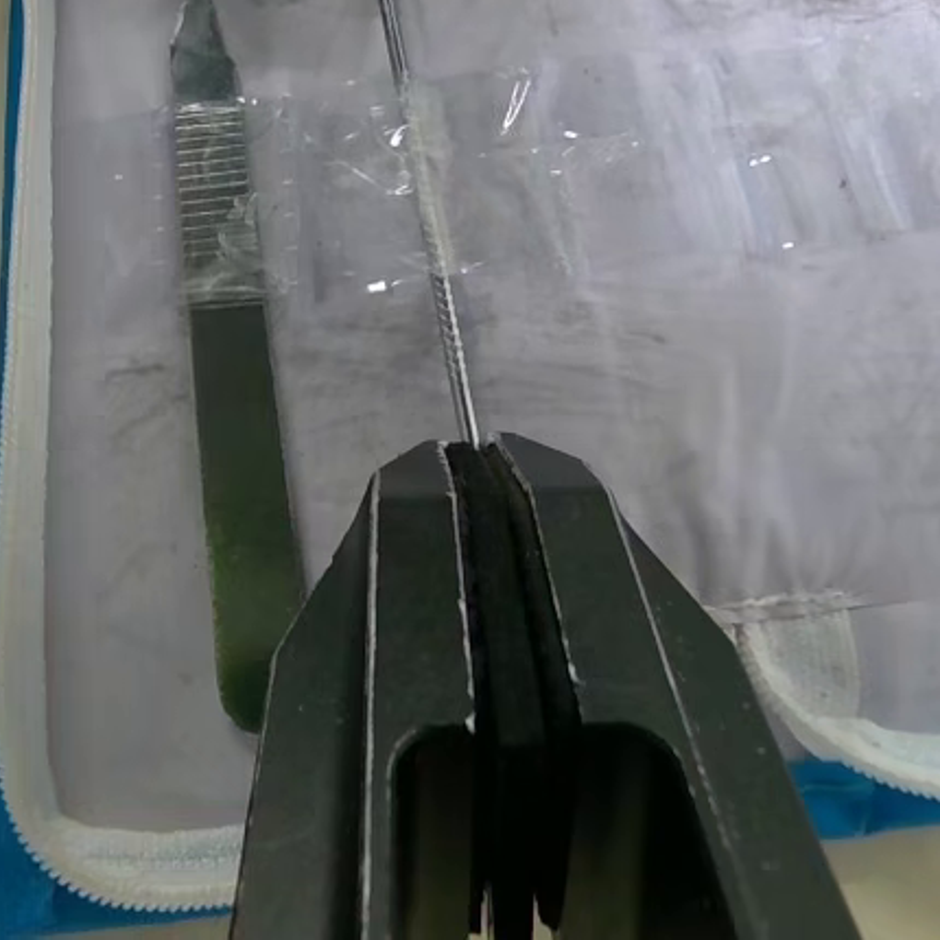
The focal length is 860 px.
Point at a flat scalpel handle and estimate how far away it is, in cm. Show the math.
Pixel: (219, 374)
Edge pixels: (188, 325), (264, 318)
Apparent size = √((264 - 188)² + (325 - 318)²) = 76 px
Physical size ≈ 1.1 cm
Distance from the camera = focal length · physical size / apparent size = 860 · 1.1 / 76 = 12.4 cm
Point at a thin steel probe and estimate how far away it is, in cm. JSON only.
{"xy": [438, 263], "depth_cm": 11.9}
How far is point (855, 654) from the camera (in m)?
0.104
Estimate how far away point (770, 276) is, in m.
0.120
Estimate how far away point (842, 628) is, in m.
0.105
